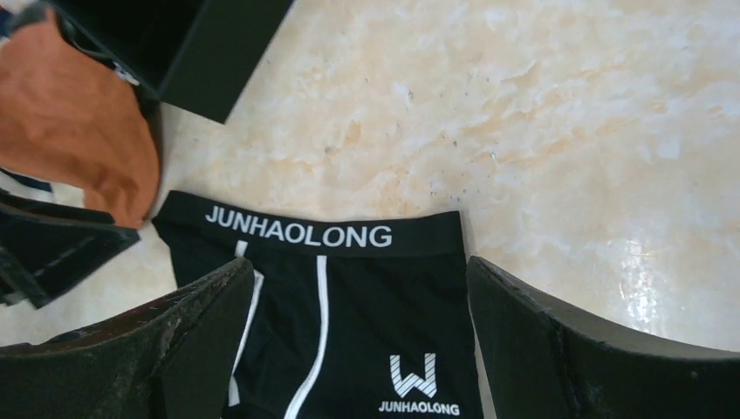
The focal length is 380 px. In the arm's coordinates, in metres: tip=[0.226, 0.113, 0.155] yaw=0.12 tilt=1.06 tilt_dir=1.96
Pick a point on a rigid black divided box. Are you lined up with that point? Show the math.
Rigid black divided box: pixel (188, 44)
Going straight down, the gripper lands at: (443, 263)
Gap right in the picture ≈ -0.190 m
Gap up in the picture ≈ 0.178 m
Picture right, in the arm's axes = (cos(yaw), sin(yaw)) = (cos(0.12), sin(0.12)) = (0.993, 0.120)
Picture up, in the arm's axes = (-sin(yaw), cos(yaw)) = (-0.120, 0.993)
Move = gap right × picture right + gap up × picture up = -0.190 × (0.993, 0.120) + 0.178 × (-0.120, 0.993) = (-0.210, 0.154) m
Goal = tip + move = (0.226, 0.113) + (-0.210, 0.154) = (0.016, 0.267) m
Length of the move = √((-0.210)² + 0.154²) = 0.260 m
Lined up (within 0.02 m)? 0.260 ≥ 0.02, so no
